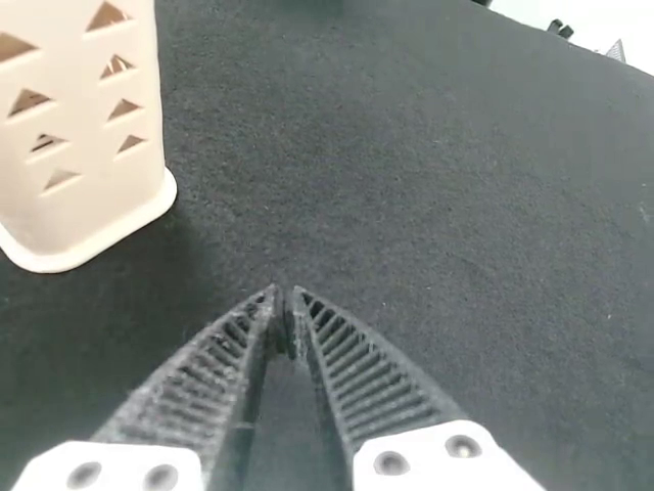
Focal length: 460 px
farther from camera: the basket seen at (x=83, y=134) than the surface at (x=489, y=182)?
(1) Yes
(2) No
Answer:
2
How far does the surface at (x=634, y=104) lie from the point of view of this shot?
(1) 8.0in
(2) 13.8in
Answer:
2
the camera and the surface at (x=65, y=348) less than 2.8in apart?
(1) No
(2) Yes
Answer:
1
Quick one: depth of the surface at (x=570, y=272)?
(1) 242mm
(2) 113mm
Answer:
1
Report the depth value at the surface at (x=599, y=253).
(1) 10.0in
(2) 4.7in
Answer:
1
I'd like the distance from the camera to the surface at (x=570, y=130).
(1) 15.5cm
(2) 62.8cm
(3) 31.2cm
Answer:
3
